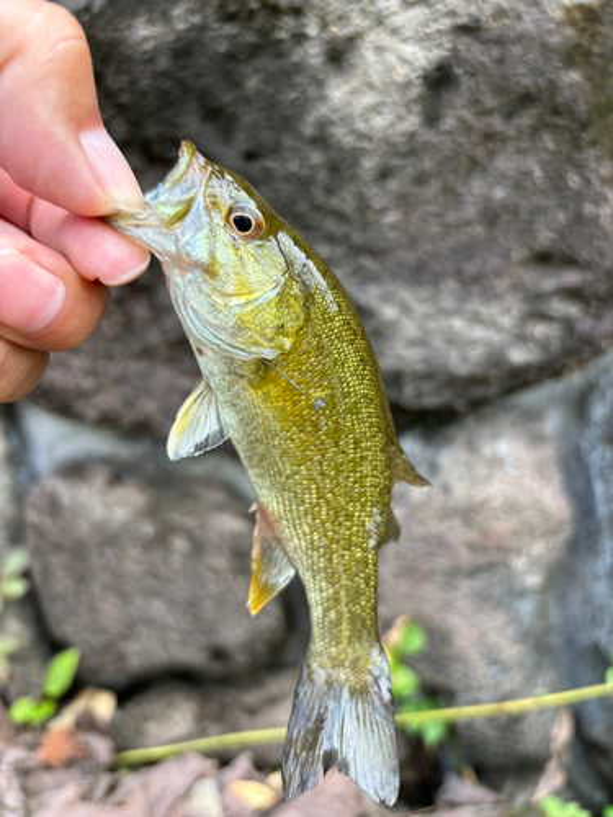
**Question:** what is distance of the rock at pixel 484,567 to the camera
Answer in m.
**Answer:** 0.491 meters

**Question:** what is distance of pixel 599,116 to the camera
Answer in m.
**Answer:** 0.404 meters

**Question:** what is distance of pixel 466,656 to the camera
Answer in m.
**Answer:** 0.504 meters

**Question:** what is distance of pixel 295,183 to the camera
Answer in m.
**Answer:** 0.432 meters

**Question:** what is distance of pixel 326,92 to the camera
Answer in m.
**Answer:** 0.411 meters

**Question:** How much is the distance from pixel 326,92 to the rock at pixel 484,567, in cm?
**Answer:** 24.9 centimeters

